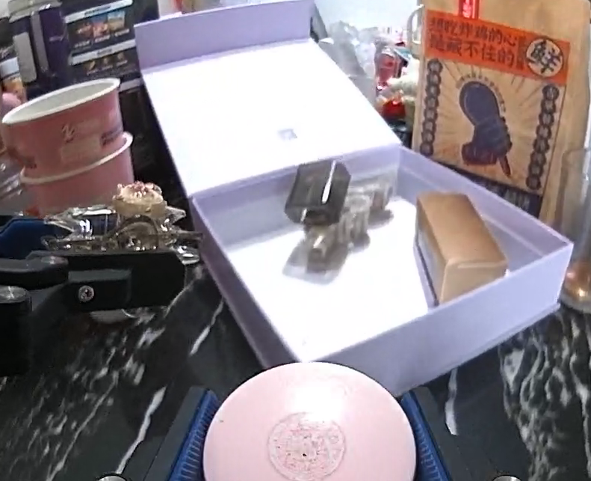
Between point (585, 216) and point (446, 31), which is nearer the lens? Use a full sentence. Between point (446, 31) and point (585, 216), the one that comes first in depth is point (585, 216).
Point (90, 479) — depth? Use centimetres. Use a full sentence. In this image, the depth of point (90, 479) is roughly 22.6 cm.
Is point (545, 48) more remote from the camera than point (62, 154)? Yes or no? yes
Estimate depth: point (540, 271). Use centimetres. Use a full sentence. Along the camera's viewing axis, point (540, 271) is 27.9 cm out.
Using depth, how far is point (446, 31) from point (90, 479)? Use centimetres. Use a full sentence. The real-world distance between point (446, 31) and point (90, 479) is approximately 44.3 cm.
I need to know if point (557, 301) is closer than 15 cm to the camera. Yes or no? no
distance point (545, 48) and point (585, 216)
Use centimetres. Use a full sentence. The segment joining point (545, 48) and point (585, 216) has a length of 14.5 cm.
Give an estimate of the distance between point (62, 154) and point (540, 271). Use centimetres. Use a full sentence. The vector from point (62, 154) to point (540, 271) has a length of 32.4 cm.
